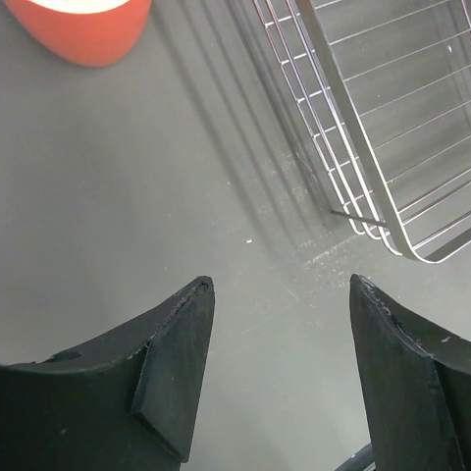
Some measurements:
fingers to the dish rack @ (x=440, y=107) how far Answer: about 31.0 cm
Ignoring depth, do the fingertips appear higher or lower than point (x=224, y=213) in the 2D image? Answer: lower
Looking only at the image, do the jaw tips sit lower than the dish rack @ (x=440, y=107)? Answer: yes
